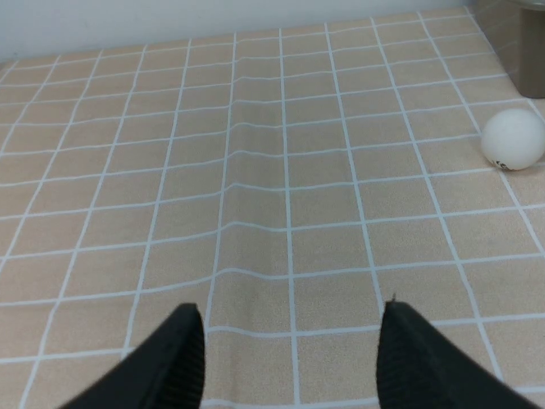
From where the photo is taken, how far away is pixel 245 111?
438 millimetres

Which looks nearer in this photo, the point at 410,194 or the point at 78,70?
the point at 410,194

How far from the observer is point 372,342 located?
0.262 meters

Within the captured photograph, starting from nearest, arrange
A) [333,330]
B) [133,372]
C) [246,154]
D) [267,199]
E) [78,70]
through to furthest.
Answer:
[133,372] → [333,330] → [267,199] → [246,154] → [78,70]

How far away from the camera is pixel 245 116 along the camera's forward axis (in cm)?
43.1

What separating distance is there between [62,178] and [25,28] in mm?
254

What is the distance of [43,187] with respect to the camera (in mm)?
395

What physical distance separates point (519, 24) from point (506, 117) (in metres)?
0.081

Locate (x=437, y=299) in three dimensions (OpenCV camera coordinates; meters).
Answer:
(0.090, 0.052, 0.277)

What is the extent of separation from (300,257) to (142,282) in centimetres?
9.7

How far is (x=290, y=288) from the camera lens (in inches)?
11.59

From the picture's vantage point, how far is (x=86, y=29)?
0.561m

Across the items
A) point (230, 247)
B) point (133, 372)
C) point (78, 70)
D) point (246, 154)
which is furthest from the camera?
point (78, 70)

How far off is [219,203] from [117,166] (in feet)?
0.335

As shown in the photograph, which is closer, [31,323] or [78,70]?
[31,323]

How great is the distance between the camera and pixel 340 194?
13.73 inches

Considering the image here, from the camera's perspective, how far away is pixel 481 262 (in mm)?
292

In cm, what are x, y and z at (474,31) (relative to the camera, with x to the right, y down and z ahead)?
(19.4, -16.6, 49.5)

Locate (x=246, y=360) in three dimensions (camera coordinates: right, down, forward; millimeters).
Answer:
(-14, 80, 263)

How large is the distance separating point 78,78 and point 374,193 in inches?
13.29

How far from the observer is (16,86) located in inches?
20.55

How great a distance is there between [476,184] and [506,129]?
0.129 ft

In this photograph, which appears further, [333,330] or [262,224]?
[262,224]
